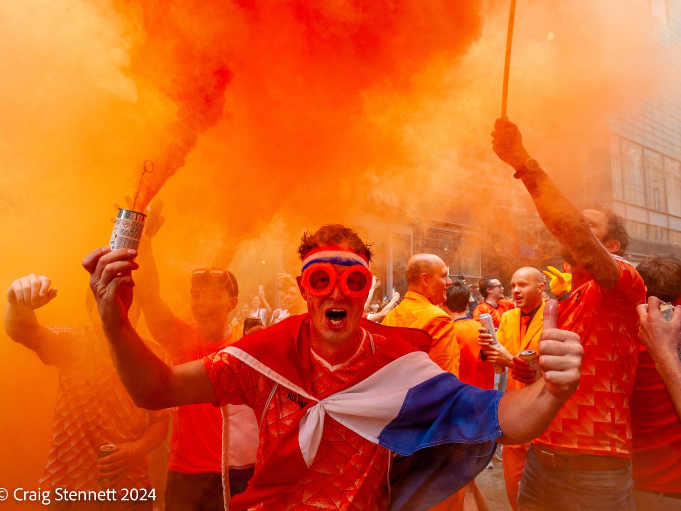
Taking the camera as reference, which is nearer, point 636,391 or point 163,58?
point 636,391

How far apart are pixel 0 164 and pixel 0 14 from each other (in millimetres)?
1035

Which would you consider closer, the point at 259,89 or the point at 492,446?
the point at 492,446

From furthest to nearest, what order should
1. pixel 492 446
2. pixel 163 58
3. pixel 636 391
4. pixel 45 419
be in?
pixel 45 419 > pixel 163 58 > pixel 636 391 > pixel 492 446

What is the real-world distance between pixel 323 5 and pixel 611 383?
2.77 m

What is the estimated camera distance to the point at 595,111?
3402 mm

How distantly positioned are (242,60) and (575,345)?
2.59m

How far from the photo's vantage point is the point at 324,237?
6.58 feet

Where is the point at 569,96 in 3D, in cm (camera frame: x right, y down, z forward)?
(184, -128, 332)

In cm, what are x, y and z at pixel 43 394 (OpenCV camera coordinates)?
(-228, 107, 317)

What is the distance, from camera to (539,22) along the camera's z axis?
308cm

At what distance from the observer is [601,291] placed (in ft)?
6.64

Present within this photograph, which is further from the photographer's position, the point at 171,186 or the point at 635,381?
the point at 171,186

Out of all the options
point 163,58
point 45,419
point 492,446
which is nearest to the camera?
point 492,446

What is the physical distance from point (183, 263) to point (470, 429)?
2.44 metres

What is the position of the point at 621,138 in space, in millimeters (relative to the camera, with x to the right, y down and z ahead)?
(2806, -1174, 4123)

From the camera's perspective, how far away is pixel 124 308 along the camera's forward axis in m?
1.51

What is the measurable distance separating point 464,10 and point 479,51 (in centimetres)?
33

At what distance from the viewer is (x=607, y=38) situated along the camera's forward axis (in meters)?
3.22

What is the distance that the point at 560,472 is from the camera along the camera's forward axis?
2.15 metres

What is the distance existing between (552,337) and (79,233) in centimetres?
335

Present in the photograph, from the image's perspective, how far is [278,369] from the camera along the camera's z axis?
5.63ft

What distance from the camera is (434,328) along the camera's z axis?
3276 mm
